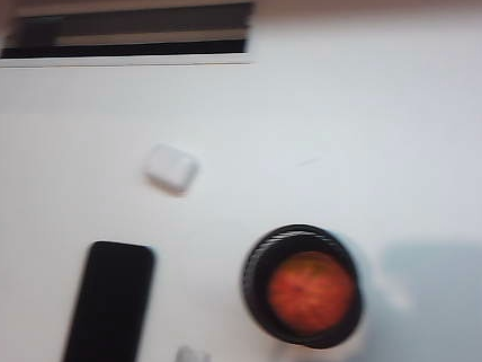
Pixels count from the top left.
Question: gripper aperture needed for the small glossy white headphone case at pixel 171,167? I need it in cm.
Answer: 5.9 cm

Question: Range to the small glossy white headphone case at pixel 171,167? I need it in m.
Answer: Roughly 0.558 m from the viewpoint.

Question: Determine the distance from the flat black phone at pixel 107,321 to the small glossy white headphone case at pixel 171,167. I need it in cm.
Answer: The distance is about 17.5 cm.

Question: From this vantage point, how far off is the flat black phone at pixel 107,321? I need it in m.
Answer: I'd say 0.529 m.

